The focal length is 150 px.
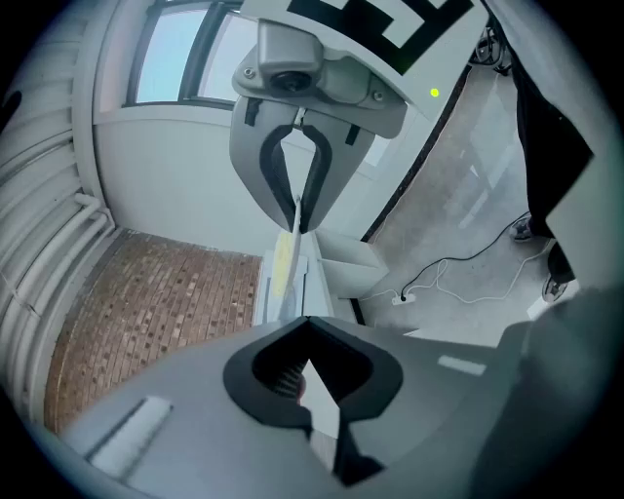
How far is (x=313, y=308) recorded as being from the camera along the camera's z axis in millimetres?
672

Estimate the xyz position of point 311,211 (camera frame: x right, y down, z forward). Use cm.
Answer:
(-0.1, -3.0, 11.5)

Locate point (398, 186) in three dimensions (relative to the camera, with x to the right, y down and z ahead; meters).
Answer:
(0.716, -0.519, 1.078)

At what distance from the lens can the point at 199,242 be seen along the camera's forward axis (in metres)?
1.147

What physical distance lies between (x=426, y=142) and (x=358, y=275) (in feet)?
3.926

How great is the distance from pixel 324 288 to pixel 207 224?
3.527 feet

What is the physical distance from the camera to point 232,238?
3.903ft

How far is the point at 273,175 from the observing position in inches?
3.81

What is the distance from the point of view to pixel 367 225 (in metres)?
1.309

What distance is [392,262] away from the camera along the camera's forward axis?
1121mm

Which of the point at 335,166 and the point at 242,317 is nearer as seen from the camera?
the point at 335,166

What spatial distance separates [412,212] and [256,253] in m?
1.407

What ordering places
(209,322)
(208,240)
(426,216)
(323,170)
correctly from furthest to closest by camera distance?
1. (208,240)
2. (426,216)
3. (209,322)
4. (323,170)

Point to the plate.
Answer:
(283, 261)

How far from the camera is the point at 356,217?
123.7cm

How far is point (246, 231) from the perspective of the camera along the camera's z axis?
117.1 centimetres

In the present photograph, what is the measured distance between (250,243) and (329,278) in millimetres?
759

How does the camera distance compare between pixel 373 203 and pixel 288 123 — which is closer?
pixel 288 123
